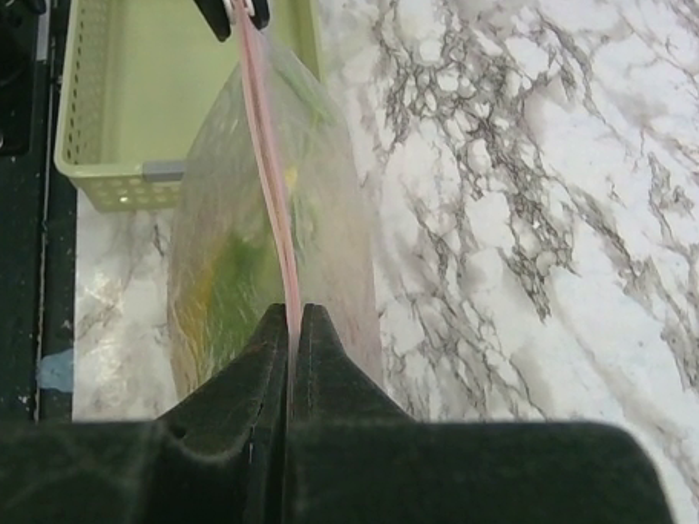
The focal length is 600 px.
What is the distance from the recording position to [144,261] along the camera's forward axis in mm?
494

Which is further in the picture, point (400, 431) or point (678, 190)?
point (678, 190)

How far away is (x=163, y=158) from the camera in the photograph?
531 millimetres

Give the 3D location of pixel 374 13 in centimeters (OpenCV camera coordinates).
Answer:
(2.7, -26.7, 63.4)

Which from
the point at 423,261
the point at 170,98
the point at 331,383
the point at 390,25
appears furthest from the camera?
the point at 390,25

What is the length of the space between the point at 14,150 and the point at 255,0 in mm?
402

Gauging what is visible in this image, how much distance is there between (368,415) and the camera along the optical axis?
0.08 metres

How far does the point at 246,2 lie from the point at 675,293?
464 millimetres

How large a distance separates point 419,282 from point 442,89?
0.21 meters

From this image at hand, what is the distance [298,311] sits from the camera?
134mm

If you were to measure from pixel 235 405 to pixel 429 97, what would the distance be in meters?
0.55

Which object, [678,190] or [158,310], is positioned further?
[678,190]

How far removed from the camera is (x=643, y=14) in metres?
0.67

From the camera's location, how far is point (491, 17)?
0.65m

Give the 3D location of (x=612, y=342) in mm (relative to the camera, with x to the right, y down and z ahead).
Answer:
(216, 66, 505)

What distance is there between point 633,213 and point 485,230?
0.14m

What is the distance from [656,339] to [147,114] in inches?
19.25

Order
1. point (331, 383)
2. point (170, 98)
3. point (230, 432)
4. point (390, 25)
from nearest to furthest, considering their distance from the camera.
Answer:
point (230, 432)
point (331, 383)
point (170, 98)
point (390, 25)

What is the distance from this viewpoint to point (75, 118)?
47.2 centimetres

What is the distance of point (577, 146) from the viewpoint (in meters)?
0.59

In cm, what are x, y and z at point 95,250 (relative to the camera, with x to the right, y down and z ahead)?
(-21.2, -1.0, 49.4)

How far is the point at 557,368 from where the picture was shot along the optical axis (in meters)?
0.49

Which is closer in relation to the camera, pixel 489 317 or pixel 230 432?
pixel 230 432
